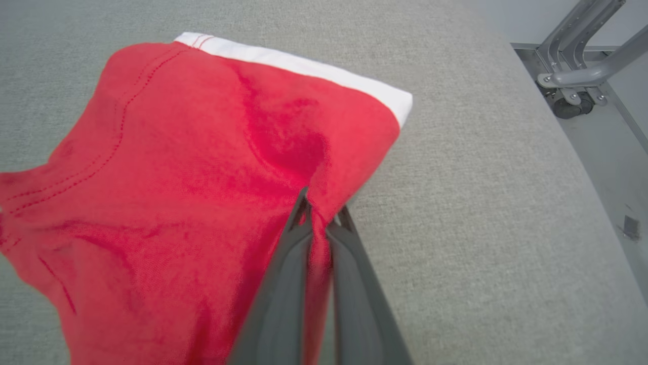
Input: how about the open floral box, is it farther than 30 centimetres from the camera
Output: I don't see an open floral box.
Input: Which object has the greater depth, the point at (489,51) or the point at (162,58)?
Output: the point at (489,51)
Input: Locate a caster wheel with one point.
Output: (567,107)
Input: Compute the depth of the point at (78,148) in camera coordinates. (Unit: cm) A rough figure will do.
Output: 15 centimetres
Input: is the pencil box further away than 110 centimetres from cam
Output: This image doesn't seem to have a pencil box in it.
